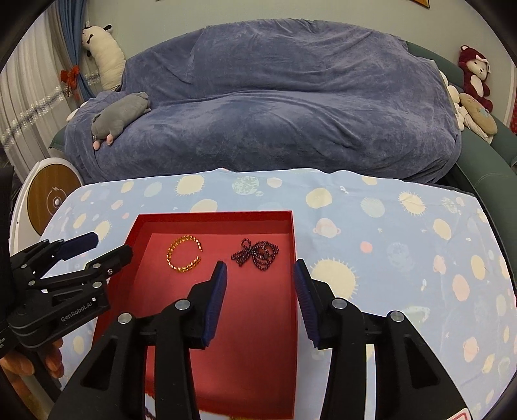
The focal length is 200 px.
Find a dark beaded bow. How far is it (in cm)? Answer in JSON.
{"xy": [262, 253], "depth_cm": 26.7}
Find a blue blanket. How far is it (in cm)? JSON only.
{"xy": [257, 95], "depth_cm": 85.4}
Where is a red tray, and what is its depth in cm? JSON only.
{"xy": [245, 375], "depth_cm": 16.9}
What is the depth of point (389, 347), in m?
0.052
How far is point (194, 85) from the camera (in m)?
0.986
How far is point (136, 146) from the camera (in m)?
0.793
